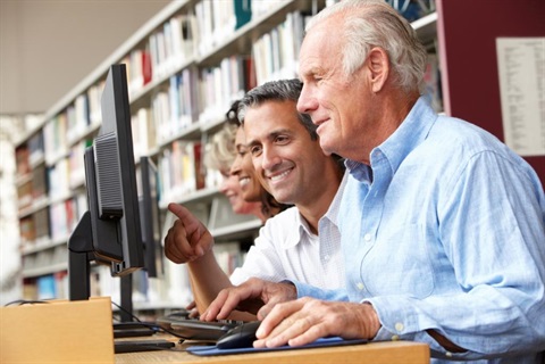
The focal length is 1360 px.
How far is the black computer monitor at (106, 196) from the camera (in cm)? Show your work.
Endpoints: (113, 64), (119, 275)
Physical size ≈ 26.7 cm
Apparent size = √((119 − 113)² + (275 − 64)²) = 211 px
Depth = focal length × physical size ÷ apparent size = 1360 × 26.7 ÷ 211 = 172.1 cm
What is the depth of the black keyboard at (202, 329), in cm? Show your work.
Endpoints: (157, 320), (238, 325)
Physical size ≈ 10.6 cm
Apparent size = √((238 − 157)² + (325 − 320)²) = 81 px
Depth = focal length × physical size ÷ apparent size = 1360 × 10.6 ÷ 81 = 178.0 cm
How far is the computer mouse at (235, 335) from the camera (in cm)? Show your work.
Endpoints: (216, 346), (260, 322)
Physical size ≈ 5.8 cm
Apparent size = √((260 − 216)² + (346 − 322)²) = 50 px
Depth = focal length × physical size ÷ apparent size = 1360 × 5.8 ÷ 50 = 157.8 cm
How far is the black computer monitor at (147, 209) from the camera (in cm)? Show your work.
Endpoints: (145, 156), (152, 277)
Physical size ≈ 25.8 cm
Apparent size = √((152 − 145)² + (277 − 156)²) = 121 px
Depth = focal length × physical size ÷ apparent size = 1360 × 25.8 ÷ 121 = 290.0 cm
